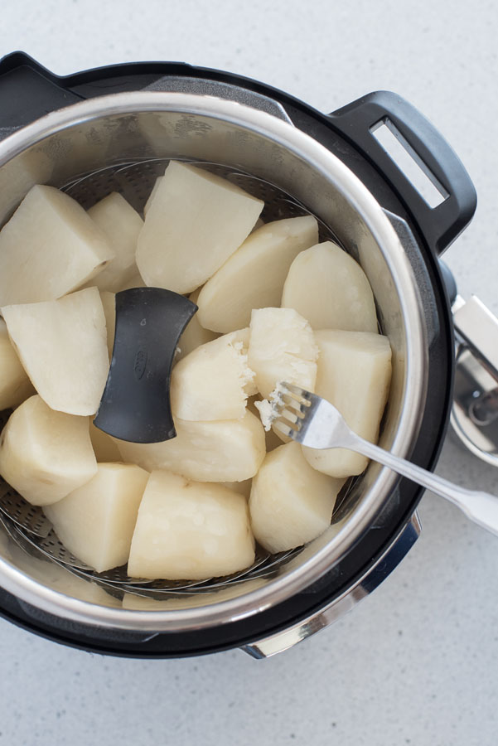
Camera distance of the masker black handle at 426,155 in centimeters? Use a full sentence.
The photo places the masker black handle at 426,155 at a depth of 41.8 cm.
Please determine whether the surface at 480,612 is closer to the camera than the peeled potato at 204,450. (Y/N)
N
Out of the surface at 21,292 and the surface at 344,76, which one is the farther away? Use a full sentence.
Of the surface at 21,292 and the surface at 344,76, the camera is farther from the surface at 344,76.
